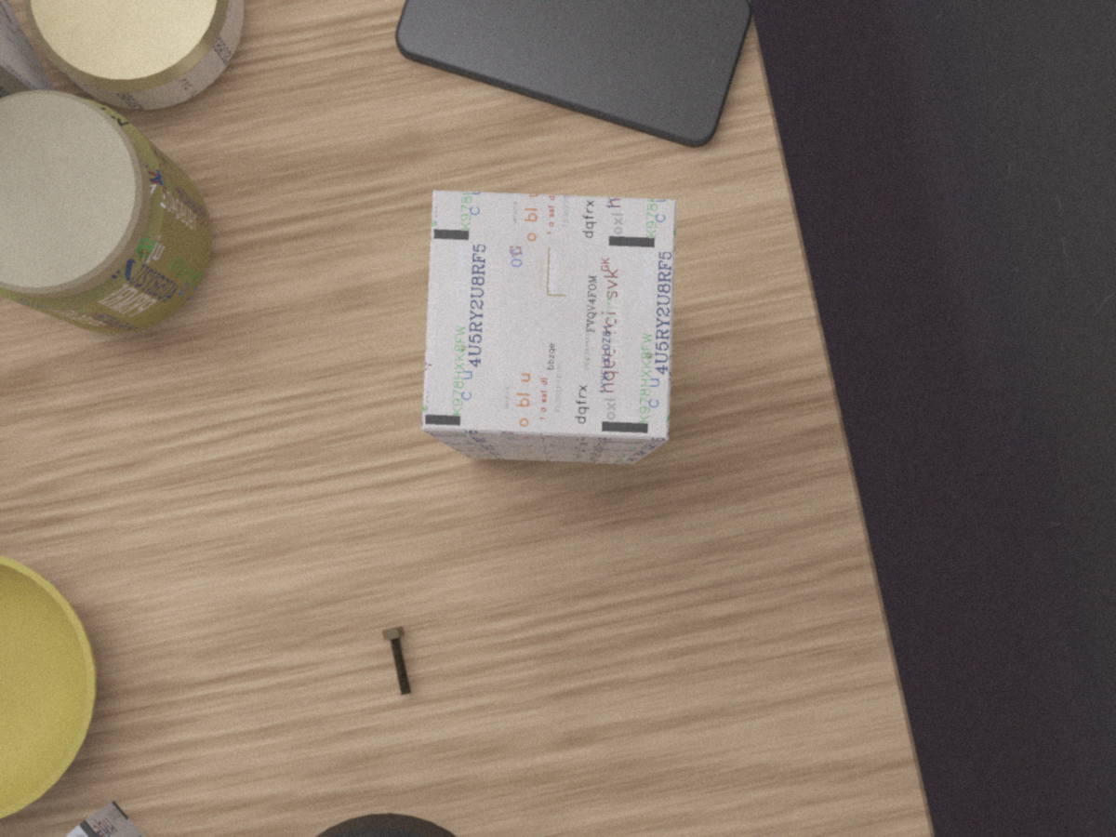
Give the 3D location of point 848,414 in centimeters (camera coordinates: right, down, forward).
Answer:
(19.8, -0.3, 98.5)

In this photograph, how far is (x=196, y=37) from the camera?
590 millimetres

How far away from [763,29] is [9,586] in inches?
25.23

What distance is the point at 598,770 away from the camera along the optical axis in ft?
1.99

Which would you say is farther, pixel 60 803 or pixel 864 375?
pixel 864 375

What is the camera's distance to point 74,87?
0.62 metres

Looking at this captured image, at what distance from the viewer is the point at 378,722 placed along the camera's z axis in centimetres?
60.7

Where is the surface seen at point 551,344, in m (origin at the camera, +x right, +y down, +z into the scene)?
(-0.002, -0.021, 0.410)

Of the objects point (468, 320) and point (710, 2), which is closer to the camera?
point (468, 320)

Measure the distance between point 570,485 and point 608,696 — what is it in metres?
0.09

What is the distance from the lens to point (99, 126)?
1.716 ft

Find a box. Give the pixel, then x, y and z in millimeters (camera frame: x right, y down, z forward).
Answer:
[550, 325], at (-2, -26, 411)

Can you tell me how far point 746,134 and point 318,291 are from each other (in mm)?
196

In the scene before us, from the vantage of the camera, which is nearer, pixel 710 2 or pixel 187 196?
pixel 187 196

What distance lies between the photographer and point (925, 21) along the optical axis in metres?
0.65

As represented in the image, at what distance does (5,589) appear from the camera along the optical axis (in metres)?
0.60

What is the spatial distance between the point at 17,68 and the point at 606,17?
0.24 metres

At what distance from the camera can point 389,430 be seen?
615mm
